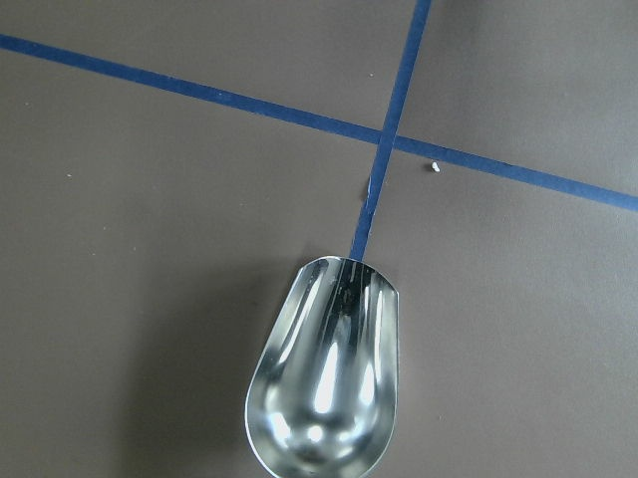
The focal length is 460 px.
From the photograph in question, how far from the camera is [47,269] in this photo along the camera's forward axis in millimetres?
334

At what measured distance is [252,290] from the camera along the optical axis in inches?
13.21

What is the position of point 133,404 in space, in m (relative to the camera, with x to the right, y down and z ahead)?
(-0.137, 0.123, 0.337)

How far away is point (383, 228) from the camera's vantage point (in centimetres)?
33.5

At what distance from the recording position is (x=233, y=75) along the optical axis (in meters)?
0.33

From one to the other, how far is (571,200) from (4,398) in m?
0.44

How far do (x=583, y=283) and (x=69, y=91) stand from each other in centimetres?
39.8

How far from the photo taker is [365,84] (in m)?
0.33

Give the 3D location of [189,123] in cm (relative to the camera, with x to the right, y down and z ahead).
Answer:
(-9.4, -8.2, 33.1)

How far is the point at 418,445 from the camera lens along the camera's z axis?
34.0 cm

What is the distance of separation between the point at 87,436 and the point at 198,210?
7.31 inches

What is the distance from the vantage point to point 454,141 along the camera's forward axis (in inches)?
13.11

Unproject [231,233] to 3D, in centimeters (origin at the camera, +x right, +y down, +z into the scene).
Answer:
(-6.4, -0.3, 33.4)

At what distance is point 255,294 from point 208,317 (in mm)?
38

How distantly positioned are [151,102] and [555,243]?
31.0 cm

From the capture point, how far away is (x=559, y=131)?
1.094 ft

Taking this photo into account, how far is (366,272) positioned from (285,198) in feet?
0.26

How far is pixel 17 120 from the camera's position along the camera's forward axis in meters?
0.33
